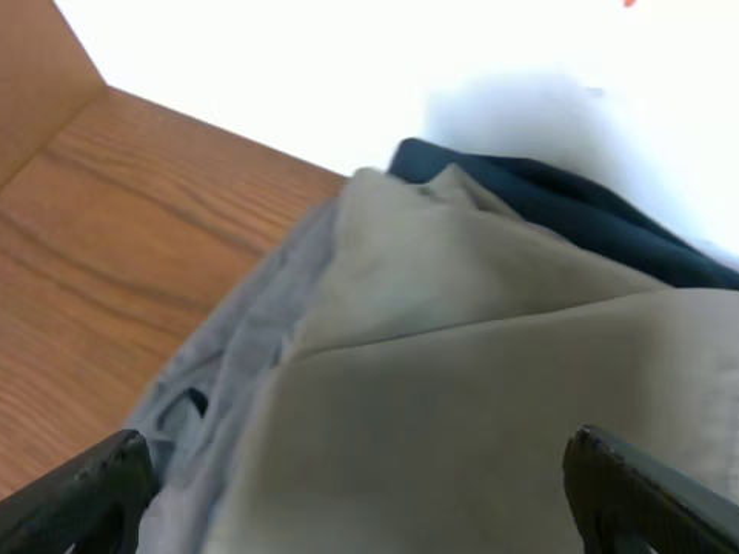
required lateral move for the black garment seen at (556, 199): right
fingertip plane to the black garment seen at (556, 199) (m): 0.164
